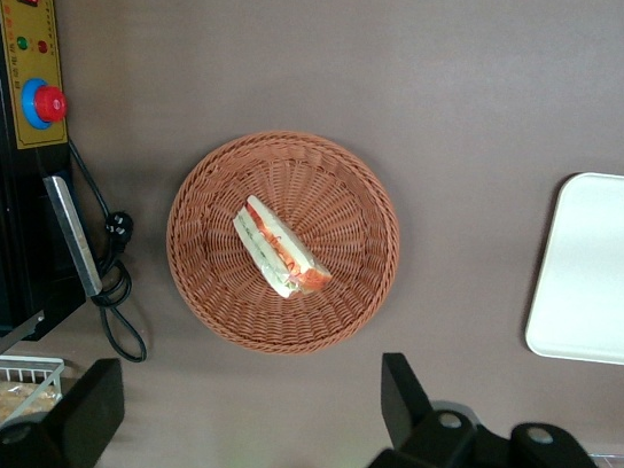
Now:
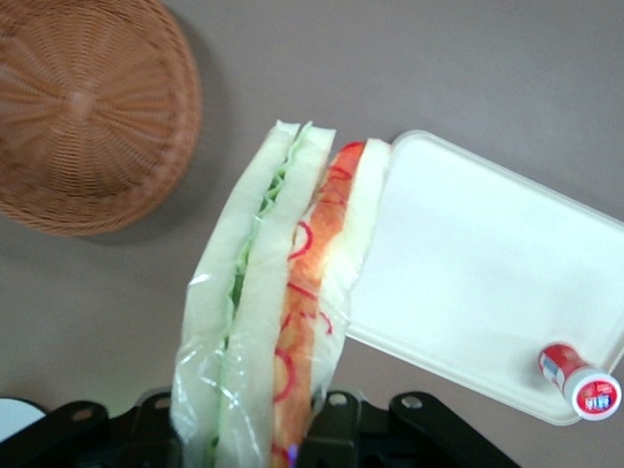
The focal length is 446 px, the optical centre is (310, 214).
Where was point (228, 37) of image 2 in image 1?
[390, 145]
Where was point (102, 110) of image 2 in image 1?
[302, 240]
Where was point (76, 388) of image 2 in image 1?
[333, 459]
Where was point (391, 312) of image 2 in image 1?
[590, 326]
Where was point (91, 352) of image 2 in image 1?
[338, 429]
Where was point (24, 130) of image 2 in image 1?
[242, 275]
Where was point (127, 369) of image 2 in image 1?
[372, 434]
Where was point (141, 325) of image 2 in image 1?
[374, 396]
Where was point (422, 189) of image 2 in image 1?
[594, 218]
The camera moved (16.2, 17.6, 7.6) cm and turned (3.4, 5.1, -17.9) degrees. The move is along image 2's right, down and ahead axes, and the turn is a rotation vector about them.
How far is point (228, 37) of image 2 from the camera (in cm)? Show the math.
Same point in image 1: (390, 145)
Lens distortion: small
Corrected for the turn = (390, 145) rotated by (-3.4, -5.1, 17.9) degrees = (363, 193)
Parallax in y = 193 - 37 = 156 px
Pixels from centre = 193 - 214 = -21 px
Depth = (focal length * move down - pixels from centre * move ahead) / parallax = (446 * 17.6 - (-21) * 7.6) / 156 = (7849.6 - (-159.6)) / 156 = 8009.2 / 156 = 51.3 cm
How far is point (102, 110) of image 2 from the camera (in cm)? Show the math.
Same point in image 1: (302, 240)
Lens distortion: small
Corrected for the turn = (302, 240) rotated by (-3.4, -5.1, 17.9) degrees = (251, 257)
Parallax in x = 251 - 102 = 149 px
Pixels from centre = 251 - 310 = -59 px
Depth = (focal length * move right - pixels from centre * move ahead) / parallax = (446 * 16.2 - (-59) * 7.6) / 149 = (7225.2 - (-448.4)) / 149 = 7673.6 / 149 = 51.5 cm
